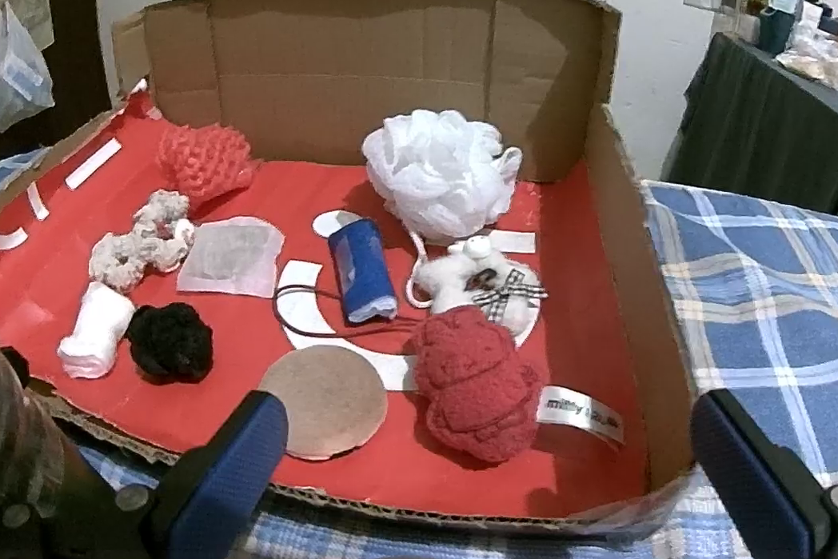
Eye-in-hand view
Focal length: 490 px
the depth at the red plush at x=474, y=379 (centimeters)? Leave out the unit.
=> 17
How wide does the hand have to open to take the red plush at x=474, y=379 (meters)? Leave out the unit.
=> 0.04
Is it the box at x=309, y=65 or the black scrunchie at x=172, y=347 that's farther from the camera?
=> box
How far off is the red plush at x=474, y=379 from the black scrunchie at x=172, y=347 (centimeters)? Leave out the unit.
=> 13
